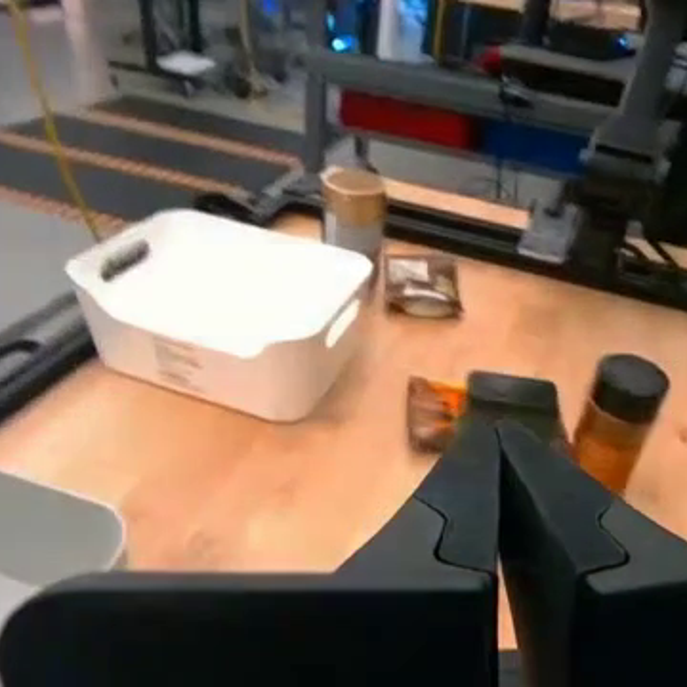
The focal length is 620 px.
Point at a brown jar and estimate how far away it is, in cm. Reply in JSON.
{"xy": [628, 390], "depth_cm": 36.6}
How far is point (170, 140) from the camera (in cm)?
325.4
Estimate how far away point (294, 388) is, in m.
0.437
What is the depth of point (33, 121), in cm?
321.5
